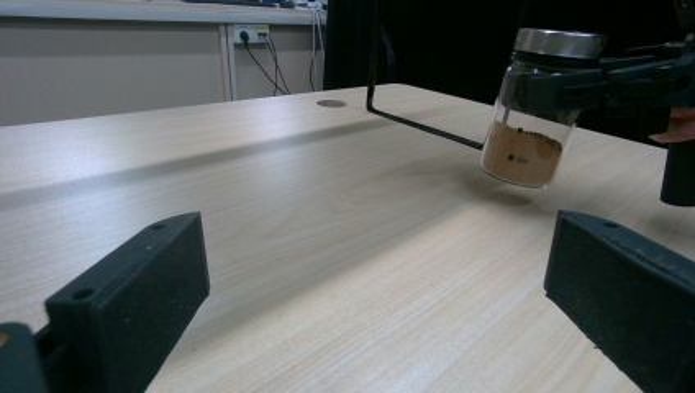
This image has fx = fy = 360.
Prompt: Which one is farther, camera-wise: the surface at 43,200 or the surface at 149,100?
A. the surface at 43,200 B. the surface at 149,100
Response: B

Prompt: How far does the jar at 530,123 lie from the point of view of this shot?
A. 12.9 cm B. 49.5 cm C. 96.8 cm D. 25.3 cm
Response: D

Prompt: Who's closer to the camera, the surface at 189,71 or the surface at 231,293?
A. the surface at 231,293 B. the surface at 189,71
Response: A

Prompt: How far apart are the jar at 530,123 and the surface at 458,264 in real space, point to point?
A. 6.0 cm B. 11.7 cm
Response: B

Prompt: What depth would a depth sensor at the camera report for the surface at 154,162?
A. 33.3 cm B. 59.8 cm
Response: A

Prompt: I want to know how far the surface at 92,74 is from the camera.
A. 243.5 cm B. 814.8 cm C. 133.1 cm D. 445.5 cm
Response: C

